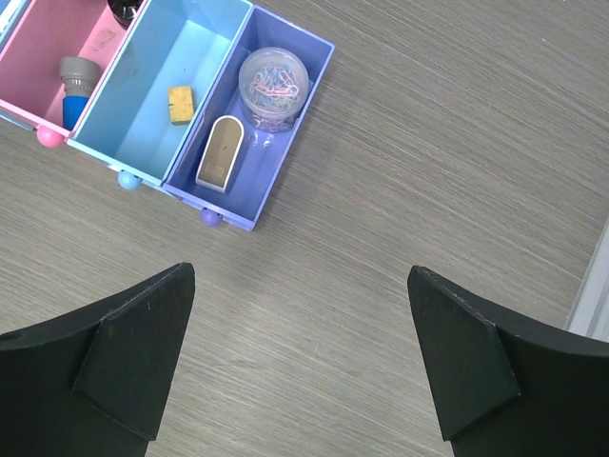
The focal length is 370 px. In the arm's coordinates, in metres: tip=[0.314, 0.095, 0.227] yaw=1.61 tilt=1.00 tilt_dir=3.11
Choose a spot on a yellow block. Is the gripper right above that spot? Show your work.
Yellow block: pixel (182, 104)
Going straight down, the gripper lands at: (275, 272)
Gap right in the image ≈ -0.090 m
Gap up in the image ≈ 0.153 m
Image right, in the arm's axes = (cos(yaw), sin(yaw)) = (cos(1.61), sin(1.61)) = (-0.039, 0.999)
Image up, in the arm's axes = (-sin(yaw), cos(yaw)) = (-0.999, -0.039)
Move = gap right * image right + gap up * image up = -0.090 * (-0.039, 0.999) + 0.153 * (-0.999, -0.039) = (-0.149, -0.096) m
Goal = tip + move = (0.314, 0.095) + (-0.149, -0.096) = (0.165, -0.001) m
Distance to move = sqrt((-0.149)^2 + (-0.096)^2) = 0.177 m
Lined up (within 0.02 m)? 0.177 >= 0.02, so no
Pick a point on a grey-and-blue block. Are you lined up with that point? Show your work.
Grey-and-blue block: pixel (77, 86)
Going straight down, the gripper lands at: (275, 272)
Gap right in the image ≈ -0.177 m
Gap up in the image ≈ 0.159 m
Image right, in the arm's axes = (cos(yaw), sin(yaw)) = (cos(1.61), sin(1.61)) = (-0.039, 0.999)
Image up, in the arm's axes = (-sin(yaw), cos(yaw)) = (-0.999, -0.039)
Move = gap right * image right + gap up * image up = -0.177 * (-0.039, 0.999) + 0.159 * (-0.999, -0.039) = (-0.152, -0.183) m
Goal = tip + move = (0.314, 0.095) + (-0.152, -0.183) = (0.162, -0.088) m
Distance to move = sqrt((-0.152)^2 + (-0.183)^2) = 0.238 m
Lined up (within 0.02 m)? 0.238 >= 0.02, so no
